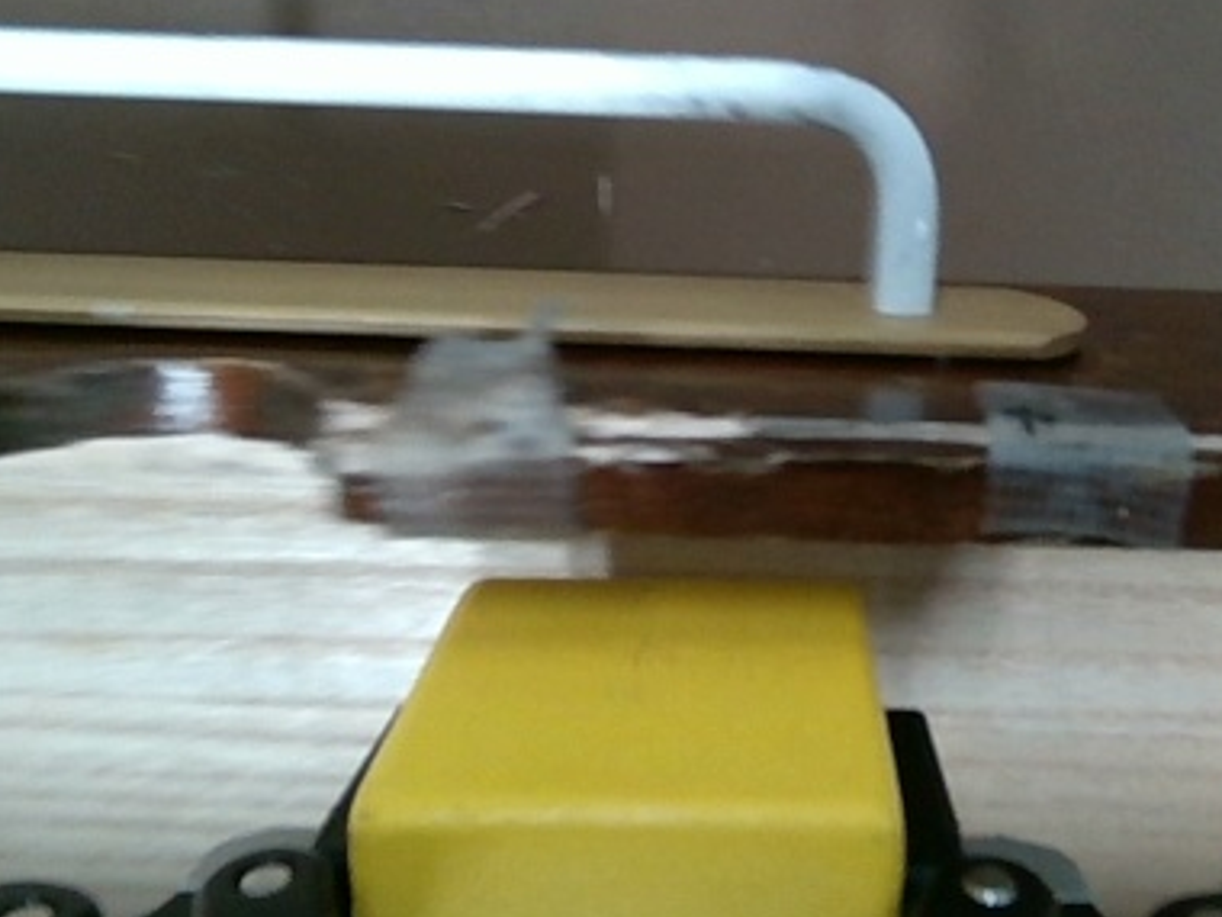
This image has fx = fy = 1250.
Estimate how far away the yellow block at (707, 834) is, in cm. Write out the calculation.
Physical span ≈ 5.0 cm
Edge pixels: (352, 834), (902, 834)
Span in pixels = 902 − 352 = 550 px
Depth = focal length × physical span ÷ span in pixels = 1250 × 5.0 ÷ 550 = 11.4 cm
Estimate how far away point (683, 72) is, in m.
0.156
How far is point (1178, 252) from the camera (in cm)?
31.4
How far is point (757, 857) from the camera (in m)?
0.114
